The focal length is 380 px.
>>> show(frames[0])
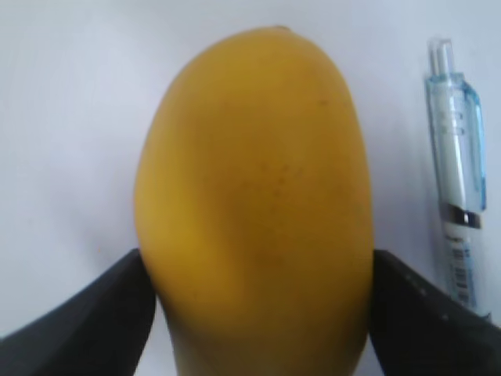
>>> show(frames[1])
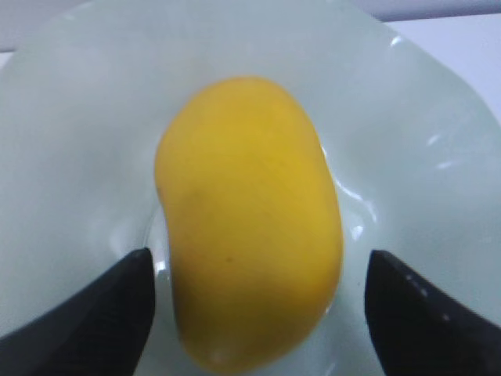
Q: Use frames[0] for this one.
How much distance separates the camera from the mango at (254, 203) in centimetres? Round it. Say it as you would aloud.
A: eight centimetres
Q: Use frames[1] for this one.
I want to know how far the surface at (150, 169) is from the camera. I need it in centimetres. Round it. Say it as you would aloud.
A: seventeen centimetres
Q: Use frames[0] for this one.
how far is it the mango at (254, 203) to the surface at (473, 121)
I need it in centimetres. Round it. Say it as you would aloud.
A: nine centimetres
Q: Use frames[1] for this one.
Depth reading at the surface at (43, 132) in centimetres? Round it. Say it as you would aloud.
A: thirteen centimetres
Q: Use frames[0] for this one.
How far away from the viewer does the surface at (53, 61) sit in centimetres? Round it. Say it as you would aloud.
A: thirteen centimetres
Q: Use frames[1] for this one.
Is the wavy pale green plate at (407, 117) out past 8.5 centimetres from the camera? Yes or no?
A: yes
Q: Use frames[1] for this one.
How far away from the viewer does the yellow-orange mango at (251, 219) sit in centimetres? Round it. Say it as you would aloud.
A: eleven centimetres
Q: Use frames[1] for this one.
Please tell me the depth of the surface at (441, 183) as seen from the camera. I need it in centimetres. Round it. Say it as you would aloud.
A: seventeen centimetres
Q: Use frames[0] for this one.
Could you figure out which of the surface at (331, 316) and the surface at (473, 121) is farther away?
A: the surface at (473, 121)
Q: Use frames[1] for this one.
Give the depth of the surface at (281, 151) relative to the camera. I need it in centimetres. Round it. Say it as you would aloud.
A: twelve centimetres
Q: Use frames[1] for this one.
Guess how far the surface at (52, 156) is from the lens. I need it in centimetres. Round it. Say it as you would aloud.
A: thirteen centimetres
